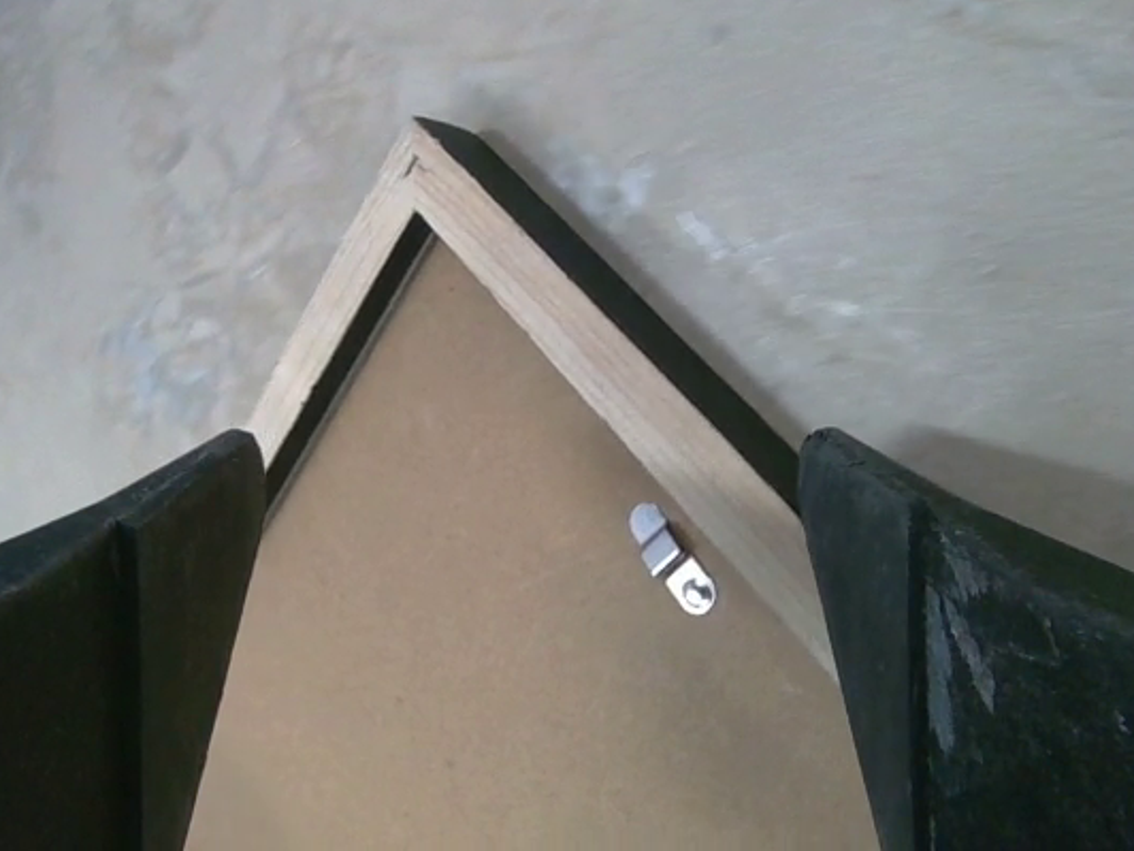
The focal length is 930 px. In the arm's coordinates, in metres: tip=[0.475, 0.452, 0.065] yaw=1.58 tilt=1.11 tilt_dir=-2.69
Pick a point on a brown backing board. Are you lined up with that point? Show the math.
Brown backing board: pixel (487, 700)
Going straight down, the gripper lands at: (655, 442)
Error right in the picture: about -0.053 m
Error up in the picture: about -0.062 m
Picture right, in the arm's axes = (cos(yaw), sin(yaw)) = (cos(1.58), sin(1.58)) = (-0.009, 1.000)
Picture up, in the arm's axes = (-sin(yaw), cos(yaw)) = (-1.000, -0.009)
Move = error right * picture right + error up * picture up = -0.053 * (-0.009, 1.000) + (-0.062) * (-1.000, -0.009) = (0.062, -0.052) m
Target = tip + move = (0.475, 0.452) + (0.062, -0.052) = (0.537, 0.400) m
Distance to move = sqrt(0.062^2 + (-0.052)^2) = 0.081 m
Lined up (within 0.02 m)? 0.081 >= 0.02, so no
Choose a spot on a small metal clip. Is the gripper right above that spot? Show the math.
Small metal clip: pixel (670, 564)
Going straight down, the gripper lands at: (655, 442)
Error right in the picture: about -0.001 m
Error up in the picture: about -0.024 m
Picture right, in the arm's axes = (cos(yaw), sin(yaw)) = (cos(1.58), sin(1.58)) = (-0.009, 1.000)
Picture up, in the arm's axes = (-sin(yaw), cos(yaw)) = (-1.000, -0.009)
Move = error right * picture right + error up * picture up = -0.001 * (-0.009, 1.000) + (-0.024) * (-1.000, -0.009) = (0.024, -0.001) m
Target = tip + move = (0.475, 0.452) + (0.024, -0.001) = (0.499, 0.451) m
Distance to move = sqrt(0.024^2 + (-0.001)^2) = 0.024 m
Lined up (within 0.02 m)? 0.024 >= 0.02, so no
